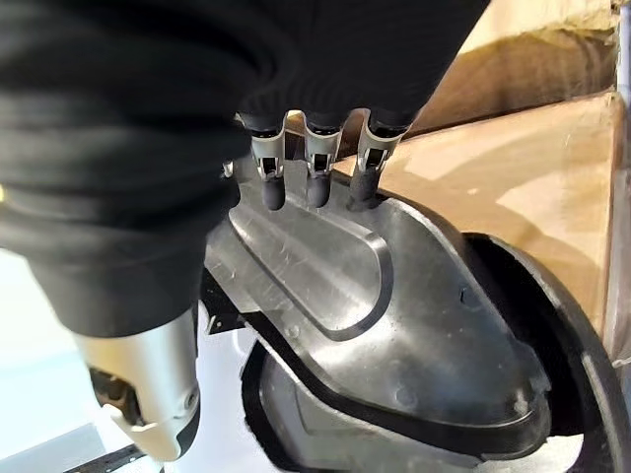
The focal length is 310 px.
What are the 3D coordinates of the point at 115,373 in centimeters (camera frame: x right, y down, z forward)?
(-4.1, 2.7, 6.9)

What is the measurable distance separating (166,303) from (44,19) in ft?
0.16

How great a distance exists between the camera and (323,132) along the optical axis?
14.0 cm

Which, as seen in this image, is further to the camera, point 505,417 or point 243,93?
point 505,417

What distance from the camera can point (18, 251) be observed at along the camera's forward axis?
0.172ft

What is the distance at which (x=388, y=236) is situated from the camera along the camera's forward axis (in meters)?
0.16

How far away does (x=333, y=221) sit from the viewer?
19.2 centimetres

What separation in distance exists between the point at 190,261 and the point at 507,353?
13.6cm

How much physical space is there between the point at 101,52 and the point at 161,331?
5.1 cm

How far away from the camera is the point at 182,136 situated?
0.165 ft

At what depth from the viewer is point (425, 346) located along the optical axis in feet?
0.51

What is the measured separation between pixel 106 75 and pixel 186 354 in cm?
5.9

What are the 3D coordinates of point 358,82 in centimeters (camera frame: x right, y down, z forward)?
(1.4, -4.1, 7.5)

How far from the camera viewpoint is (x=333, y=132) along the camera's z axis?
139mm

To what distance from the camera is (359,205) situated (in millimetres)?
175

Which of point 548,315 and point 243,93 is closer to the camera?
point 243,93

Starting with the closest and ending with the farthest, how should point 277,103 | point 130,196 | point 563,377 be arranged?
point 130,196 < point 277,103 < point 563,377

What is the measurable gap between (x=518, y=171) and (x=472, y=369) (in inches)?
4.29

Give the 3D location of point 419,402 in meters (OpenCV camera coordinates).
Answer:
(0.059, 0.076, 0.157)

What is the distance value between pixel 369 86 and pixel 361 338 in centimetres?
14.0

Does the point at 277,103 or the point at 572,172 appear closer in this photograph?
the point at 277,103

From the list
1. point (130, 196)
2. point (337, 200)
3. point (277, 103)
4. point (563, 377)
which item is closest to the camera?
point (130, 196)

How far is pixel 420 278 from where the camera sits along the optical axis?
157 mm
